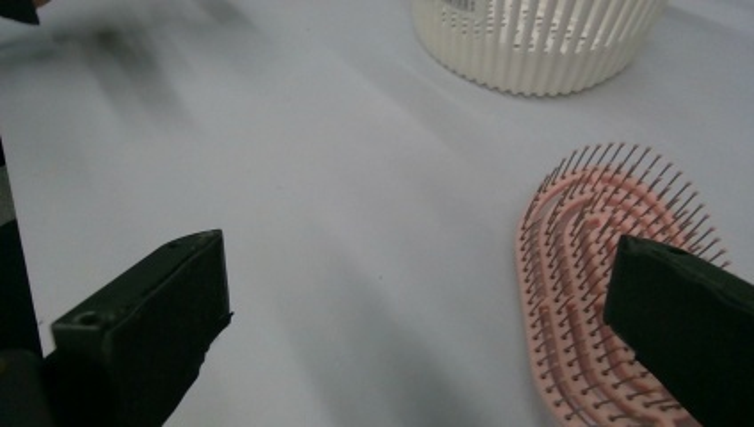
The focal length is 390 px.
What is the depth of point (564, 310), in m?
0.149
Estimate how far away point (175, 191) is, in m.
0.222
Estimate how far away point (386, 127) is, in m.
0.230
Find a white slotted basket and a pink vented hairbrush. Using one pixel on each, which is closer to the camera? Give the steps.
White slotted basket: at (541, 48), depth ~ 19.8 cm
Pink vented hairbrush: at (614, 193), depth ~ 16.8 cm
Comparison: 16.8 < 19.8
Answer: pink vented hairbrush
